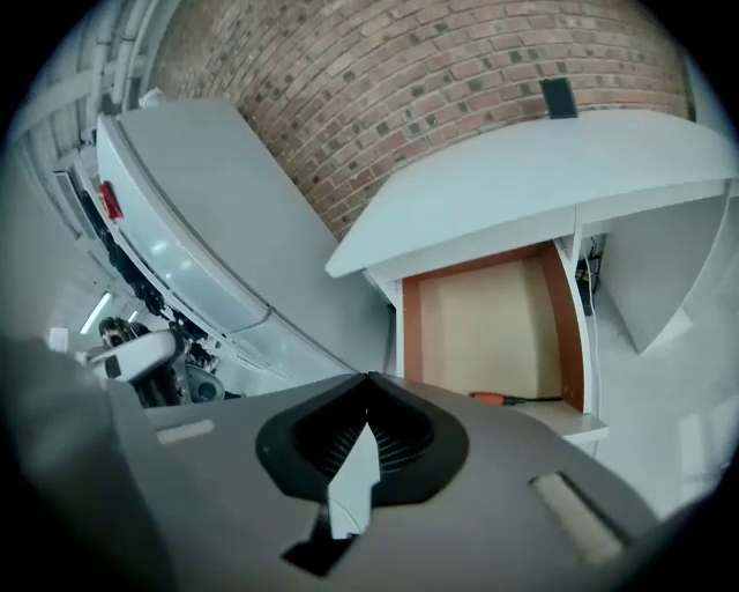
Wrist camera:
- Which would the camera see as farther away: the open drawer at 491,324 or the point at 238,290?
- the point at 238,290
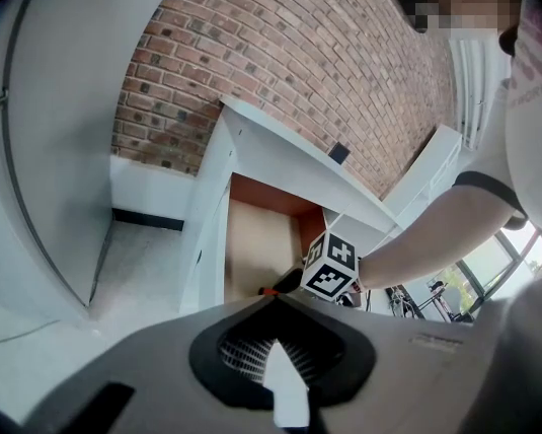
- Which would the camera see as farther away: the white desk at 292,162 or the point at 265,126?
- the white desk at 292,162
